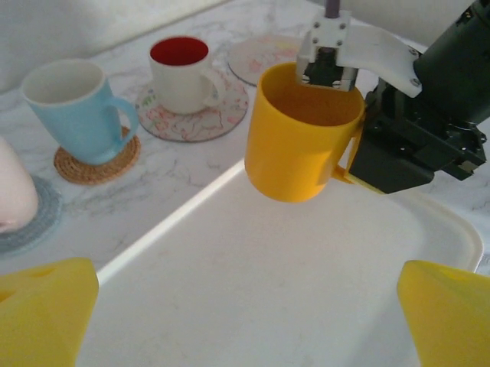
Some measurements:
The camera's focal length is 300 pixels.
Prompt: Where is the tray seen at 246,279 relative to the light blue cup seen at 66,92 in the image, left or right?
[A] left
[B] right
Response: [B] right

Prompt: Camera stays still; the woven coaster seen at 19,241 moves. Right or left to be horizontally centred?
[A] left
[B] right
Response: [B] right

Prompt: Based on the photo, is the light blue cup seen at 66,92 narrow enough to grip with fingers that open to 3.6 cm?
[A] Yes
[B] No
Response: [B] No

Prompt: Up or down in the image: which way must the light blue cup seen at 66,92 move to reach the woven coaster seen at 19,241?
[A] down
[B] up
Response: [A] down

